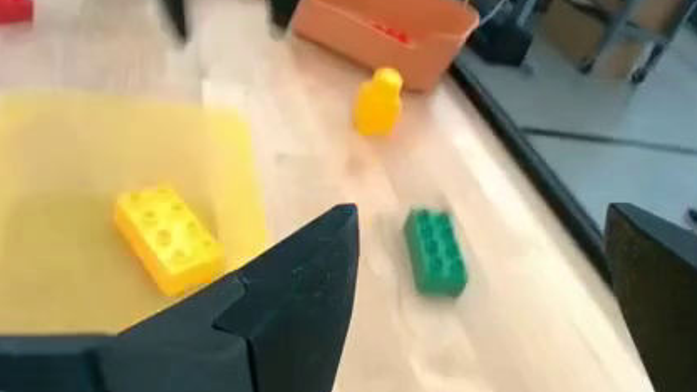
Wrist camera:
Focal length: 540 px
Query: If the green block at pixel column 438, row 263 stays put and the yellow block at pixel column 175, row 245 is nudged sideways toward it, is the yellow block at pixel column 175, row 245 nudged left or right?
Result: right
Query: If you subtract the horizontal image position of the yellow block at pixel column 175, row 245 from that of the green block at pixel column 438, row 263, measured from the left edge, is the result positive?
Result: yes
Query: Mirror this picture across its horizontal midline: is the yellow bin at pixel column 32, row 270 now left or right of centre?
Result: left
